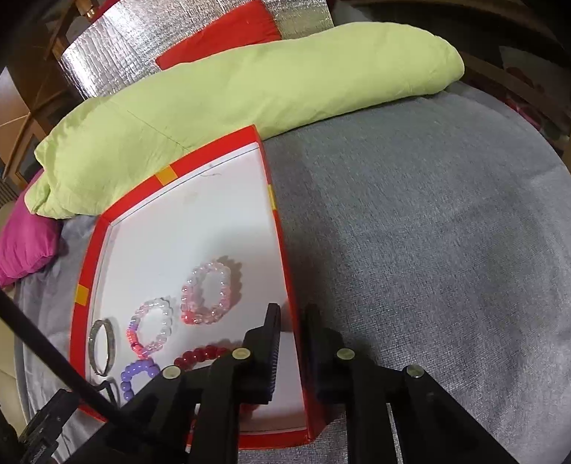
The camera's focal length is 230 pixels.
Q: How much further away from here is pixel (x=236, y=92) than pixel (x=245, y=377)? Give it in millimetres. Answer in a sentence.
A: I'd say 162mm.
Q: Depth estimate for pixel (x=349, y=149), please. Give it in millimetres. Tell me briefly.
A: 207mm.
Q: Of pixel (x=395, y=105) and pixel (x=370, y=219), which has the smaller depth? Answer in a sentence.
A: I'd say pixel (x=370, y=219).
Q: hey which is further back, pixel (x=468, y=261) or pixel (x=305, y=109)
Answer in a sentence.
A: Pixel (x=305, y=109) is the farther one.
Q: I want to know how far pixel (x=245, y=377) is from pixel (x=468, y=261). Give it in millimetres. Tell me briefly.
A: 147mm
